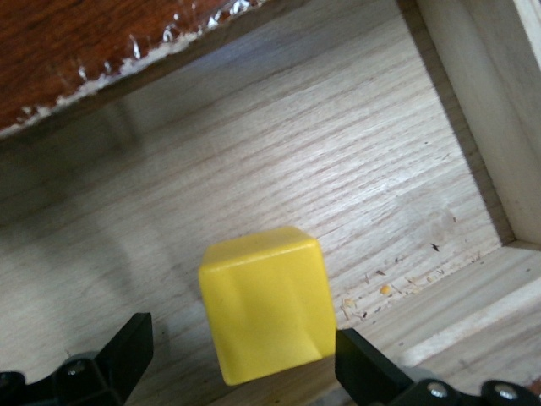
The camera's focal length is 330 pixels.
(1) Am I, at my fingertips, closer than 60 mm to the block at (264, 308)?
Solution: yes
